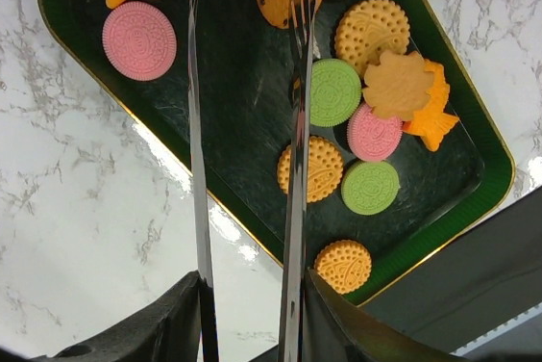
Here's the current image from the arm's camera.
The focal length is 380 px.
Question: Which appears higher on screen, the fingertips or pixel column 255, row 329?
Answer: The fingertips.

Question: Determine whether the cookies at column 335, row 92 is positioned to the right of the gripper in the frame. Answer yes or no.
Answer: Yes.

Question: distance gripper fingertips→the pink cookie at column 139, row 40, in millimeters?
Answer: 172 mm.

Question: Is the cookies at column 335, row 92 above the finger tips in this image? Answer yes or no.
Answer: Yes.

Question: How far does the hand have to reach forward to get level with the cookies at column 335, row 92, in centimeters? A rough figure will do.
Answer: 14 cm.

